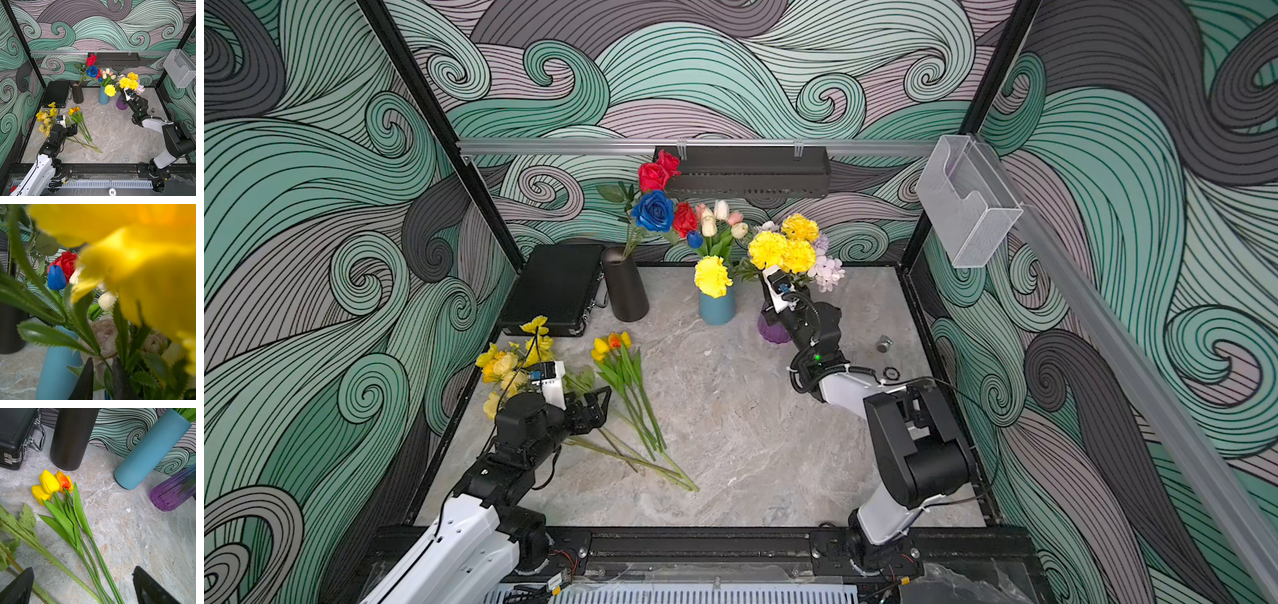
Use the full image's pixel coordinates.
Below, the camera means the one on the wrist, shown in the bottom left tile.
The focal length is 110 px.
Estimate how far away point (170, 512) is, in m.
0.461
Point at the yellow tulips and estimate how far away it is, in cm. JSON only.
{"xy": [49, 482], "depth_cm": 21.8}
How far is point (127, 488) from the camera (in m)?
0.412
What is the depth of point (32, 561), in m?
0.195
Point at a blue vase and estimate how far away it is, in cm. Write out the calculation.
Pixel: (149, 452)
Edge pixels: (142, 438), (164, 457)
Apparent span = √((164 − 142)² + (457 − 438)²) = 29 px
Actual span ≈ 8.3 cm
Depth = focal length × actual span ÷ apparent span = 110 × 8.3 ÷ 29 = 31.5 cm
